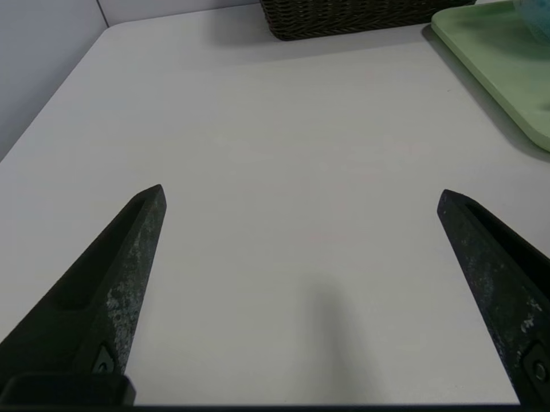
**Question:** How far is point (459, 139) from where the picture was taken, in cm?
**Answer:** Somewhere near 26.6 cm.

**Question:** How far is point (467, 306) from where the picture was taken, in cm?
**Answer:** Somewhere near 17.7 cm.

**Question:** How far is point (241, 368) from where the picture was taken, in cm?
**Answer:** Somewhere near 17.0 cm.

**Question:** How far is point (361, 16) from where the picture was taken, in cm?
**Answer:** Somewhere near 41.9 cm.

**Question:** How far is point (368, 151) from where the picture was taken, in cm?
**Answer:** Somewhere near 27.0 cm.

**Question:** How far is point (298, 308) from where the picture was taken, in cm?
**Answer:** Somewhere near 18.8 cm.

